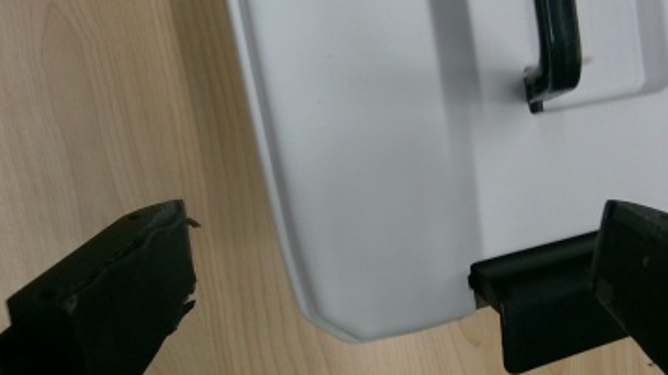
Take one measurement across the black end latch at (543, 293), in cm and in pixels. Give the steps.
Real size ≈ 3.6 cm
Opposite edges: (531, 249), (561, 357)
Apparent size = √((561 - 531)² + (357 - 249)²) = 112 px
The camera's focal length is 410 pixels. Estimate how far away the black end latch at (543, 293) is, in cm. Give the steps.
Depth = focal length × real size / apparent size = 410 × 3.6 / 112 = 13.2 cm
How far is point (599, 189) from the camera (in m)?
0.14
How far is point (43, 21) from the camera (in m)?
0.23
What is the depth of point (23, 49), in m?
0.22
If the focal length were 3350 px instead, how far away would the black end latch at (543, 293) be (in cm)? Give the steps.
Depth = focal length × real size / apparent size = 3350 × 3.6 / 112 = 107.7 cm
